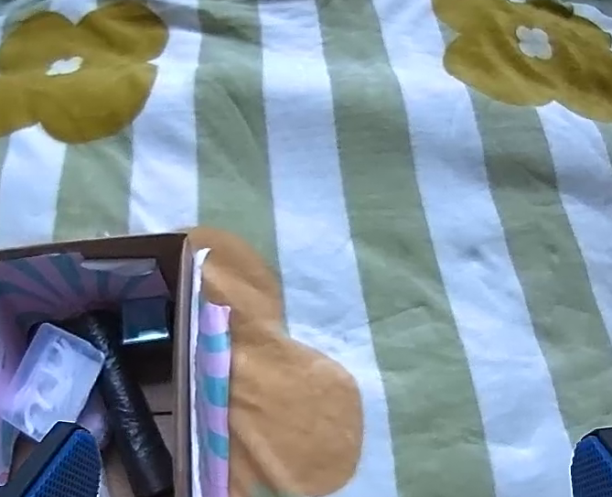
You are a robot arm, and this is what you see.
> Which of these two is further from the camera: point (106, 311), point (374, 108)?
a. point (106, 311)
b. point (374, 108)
b
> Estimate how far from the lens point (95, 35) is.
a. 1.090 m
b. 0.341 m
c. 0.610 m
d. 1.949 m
c
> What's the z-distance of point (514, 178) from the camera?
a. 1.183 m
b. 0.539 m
b
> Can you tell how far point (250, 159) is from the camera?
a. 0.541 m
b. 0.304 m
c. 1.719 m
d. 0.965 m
a
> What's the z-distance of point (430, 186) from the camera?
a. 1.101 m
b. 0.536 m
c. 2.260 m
b
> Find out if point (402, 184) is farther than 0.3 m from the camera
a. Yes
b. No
a
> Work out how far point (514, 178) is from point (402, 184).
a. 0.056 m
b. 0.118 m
b
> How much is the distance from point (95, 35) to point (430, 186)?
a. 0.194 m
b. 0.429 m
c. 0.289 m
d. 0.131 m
b
